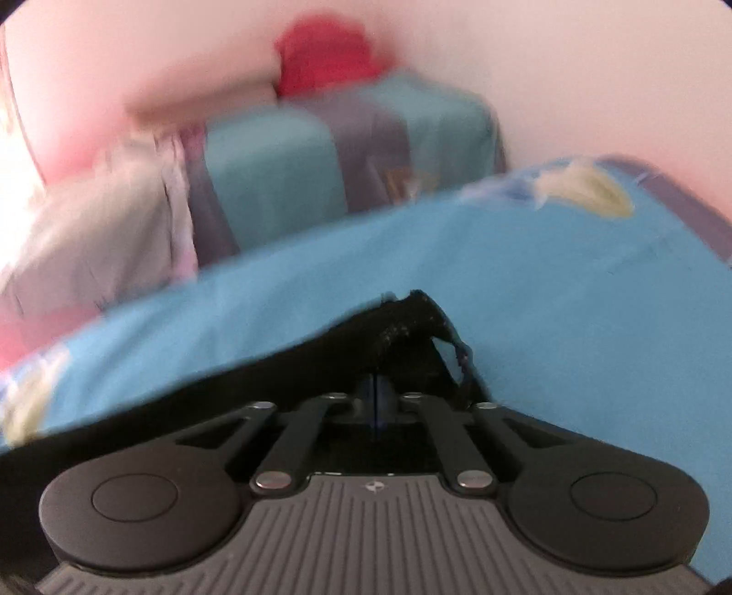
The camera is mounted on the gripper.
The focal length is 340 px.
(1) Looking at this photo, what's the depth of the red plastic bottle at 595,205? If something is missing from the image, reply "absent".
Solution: absent
(2) Is a teal folded blanket visible? Yes or no?
Solution: Yes.
(3) I'd like the distance from the camera to the surface at 164,58.
Solution: Somewhere near 0.717 m.
